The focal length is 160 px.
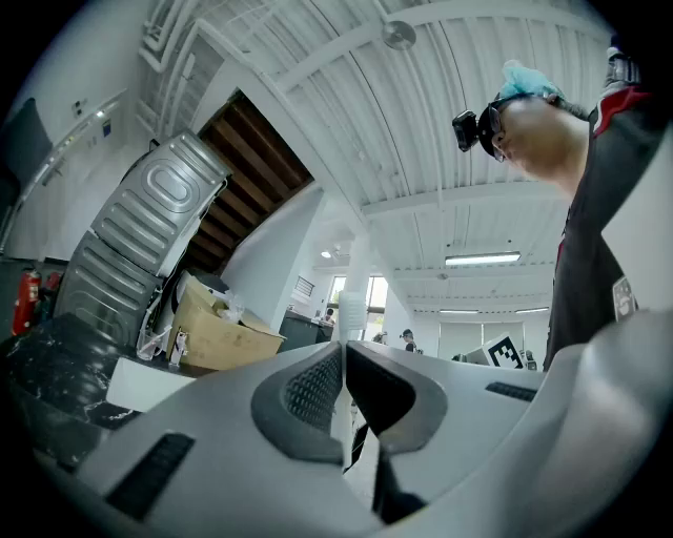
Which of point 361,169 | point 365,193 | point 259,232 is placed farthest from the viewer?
point 259,232

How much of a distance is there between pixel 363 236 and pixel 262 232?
59.19 inches

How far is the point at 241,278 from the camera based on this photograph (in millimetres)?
1810

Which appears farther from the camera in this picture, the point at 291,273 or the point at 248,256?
the point at 248,256

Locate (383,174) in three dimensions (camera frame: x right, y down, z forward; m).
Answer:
(0.543, -1.080, 1.687)

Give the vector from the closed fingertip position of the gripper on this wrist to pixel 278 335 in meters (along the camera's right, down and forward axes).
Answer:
(-0.372, 0.376, 0.795)

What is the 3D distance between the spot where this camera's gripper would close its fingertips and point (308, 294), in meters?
4.470

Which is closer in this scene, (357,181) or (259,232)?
(357,181)

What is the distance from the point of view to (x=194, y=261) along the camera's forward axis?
2058 millimetres

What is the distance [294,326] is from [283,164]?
5.856 ft

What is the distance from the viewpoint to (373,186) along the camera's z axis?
1874 millimetres

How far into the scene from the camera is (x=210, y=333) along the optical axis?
2.000 ft

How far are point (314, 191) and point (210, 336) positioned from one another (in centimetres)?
190.5

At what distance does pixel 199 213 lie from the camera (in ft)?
2.730

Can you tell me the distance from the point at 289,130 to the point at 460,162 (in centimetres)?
173.5

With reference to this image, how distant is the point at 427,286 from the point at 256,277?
160.06 inches

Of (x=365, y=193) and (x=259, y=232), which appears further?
(x=259, y=232)

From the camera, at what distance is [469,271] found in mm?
2755

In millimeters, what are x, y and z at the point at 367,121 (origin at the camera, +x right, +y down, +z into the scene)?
(288, -1380, 1187)

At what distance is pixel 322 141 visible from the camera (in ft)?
4.425

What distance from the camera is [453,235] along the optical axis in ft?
7.195

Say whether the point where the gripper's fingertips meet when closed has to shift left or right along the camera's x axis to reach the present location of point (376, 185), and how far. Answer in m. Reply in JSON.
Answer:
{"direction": "right", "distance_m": 0.491}

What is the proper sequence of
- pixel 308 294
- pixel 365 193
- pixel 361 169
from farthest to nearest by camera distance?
pixel 308 294, pixel 365 193, pixel 361 169

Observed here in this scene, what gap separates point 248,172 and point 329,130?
1.037 metres

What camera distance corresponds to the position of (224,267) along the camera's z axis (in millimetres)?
2375

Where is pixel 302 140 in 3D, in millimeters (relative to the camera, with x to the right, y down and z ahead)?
(-331, -1202, 1263)

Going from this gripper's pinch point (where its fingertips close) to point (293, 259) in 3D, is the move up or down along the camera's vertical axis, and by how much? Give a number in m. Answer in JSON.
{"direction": "up", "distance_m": 0.121}
